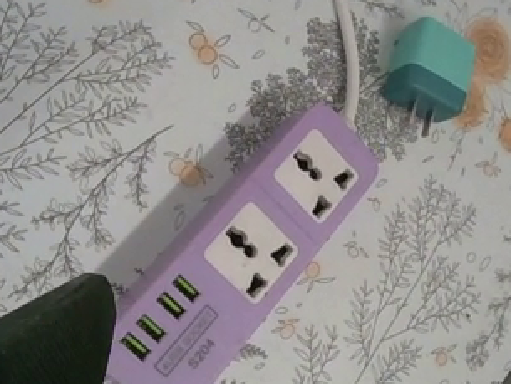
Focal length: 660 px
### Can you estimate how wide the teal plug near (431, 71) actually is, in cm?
4.5 centimeters

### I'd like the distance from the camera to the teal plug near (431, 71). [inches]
14.0 inches

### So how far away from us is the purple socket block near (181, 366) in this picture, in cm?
27.4 centimeters

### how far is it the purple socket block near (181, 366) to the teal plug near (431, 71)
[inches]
7.9 inches

